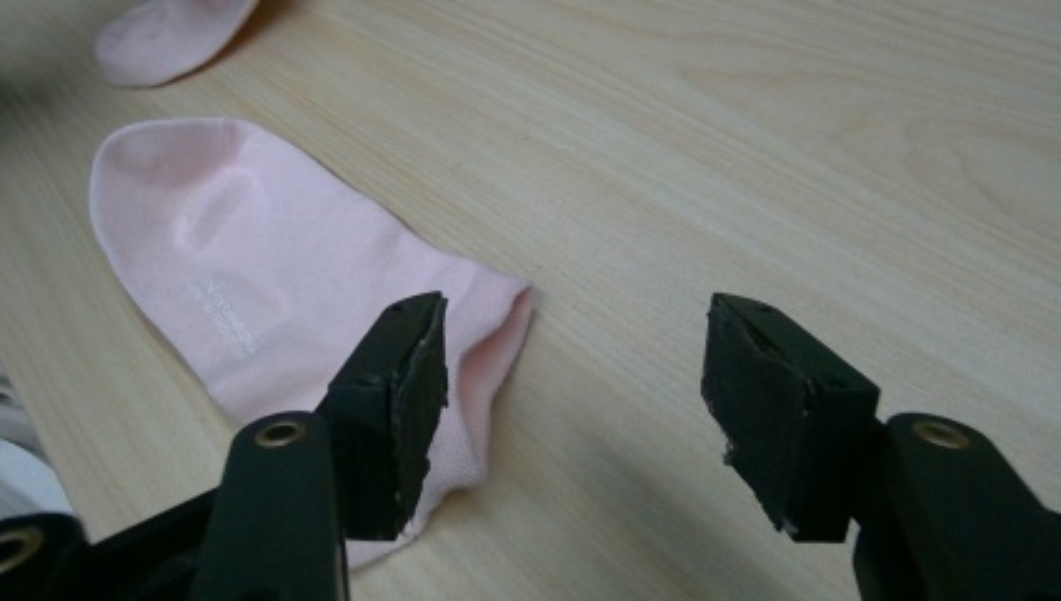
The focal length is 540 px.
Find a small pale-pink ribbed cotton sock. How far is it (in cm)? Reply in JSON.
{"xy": [263, 261], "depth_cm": 19.2}
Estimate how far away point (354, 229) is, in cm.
18.2
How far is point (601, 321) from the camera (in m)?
0.160
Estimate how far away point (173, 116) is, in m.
0.246
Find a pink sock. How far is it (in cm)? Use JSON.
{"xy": [166, 36], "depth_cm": 27.4}
